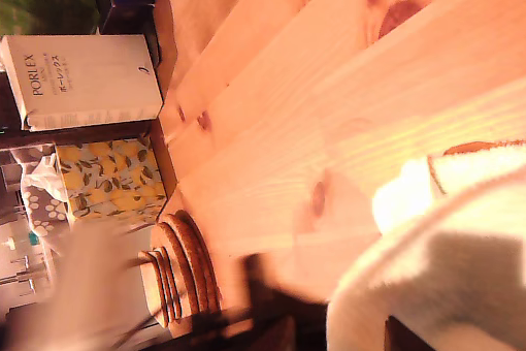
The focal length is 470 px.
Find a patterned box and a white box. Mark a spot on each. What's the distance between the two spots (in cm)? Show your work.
Patterned box: pixel (103, 181), depth ≈ 65.7 cm
White box: pixel (83, 78), depth ≈ 56.7 cm
Offset across the image ≈ 11.5 cm
Depth offset = 65.7 − 56.7 = 9.0 cm
Total distance = √(offset across the image² + depth offset²) = √(11.5² + 9.0²) = 14.6 cm
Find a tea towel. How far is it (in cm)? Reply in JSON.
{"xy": [511, 263], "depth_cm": 19.6}
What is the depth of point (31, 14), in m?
0.56
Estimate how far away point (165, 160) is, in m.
0.66
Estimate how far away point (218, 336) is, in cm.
20.7
